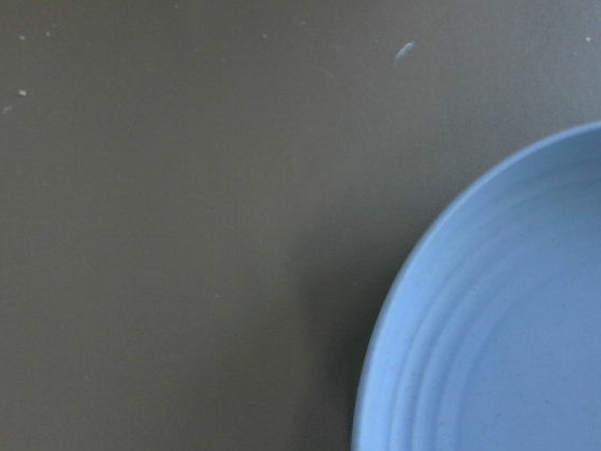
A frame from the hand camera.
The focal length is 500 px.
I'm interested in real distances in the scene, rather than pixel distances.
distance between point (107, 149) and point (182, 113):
2.8 cm
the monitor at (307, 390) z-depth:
not in frame
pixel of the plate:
(535, 334)
